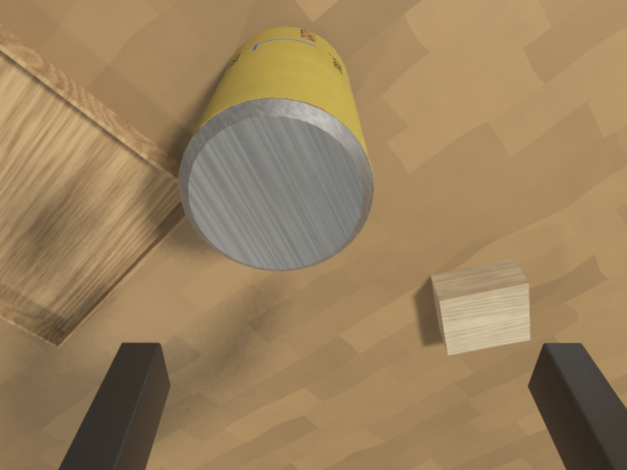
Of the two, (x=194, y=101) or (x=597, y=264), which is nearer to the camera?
(x=194, y=101)

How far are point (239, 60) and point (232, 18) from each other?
1.98 inches

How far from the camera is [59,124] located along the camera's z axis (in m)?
0.27

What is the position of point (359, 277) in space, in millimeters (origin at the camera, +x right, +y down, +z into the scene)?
(31, 29, 336)

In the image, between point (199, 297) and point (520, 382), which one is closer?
point (199, 297)

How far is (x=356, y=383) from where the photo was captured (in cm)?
39.6

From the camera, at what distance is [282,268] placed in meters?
0.18

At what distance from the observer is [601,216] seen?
0.31 metres

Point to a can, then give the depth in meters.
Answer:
[279,157], 0.154 meters

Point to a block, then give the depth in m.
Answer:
(482,306), 0.317 m

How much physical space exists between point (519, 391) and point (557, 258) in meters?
0.14

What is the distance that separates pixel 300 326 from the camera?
36.1cm

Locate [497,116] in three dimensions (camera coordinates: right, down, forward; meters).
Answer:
(0.103, -0.067, 0.274)

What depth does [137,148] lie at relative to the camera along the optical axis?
26.4cm

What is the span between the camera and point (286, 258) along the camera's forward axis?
17.6 cm

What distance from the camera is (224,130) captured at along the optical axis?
0.15 meters

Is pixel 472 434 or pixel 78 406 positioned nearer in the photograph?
pixel 78 406

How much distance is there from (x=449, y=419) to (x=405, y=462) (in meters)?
0.07

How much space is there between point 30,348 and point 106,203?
155 mm
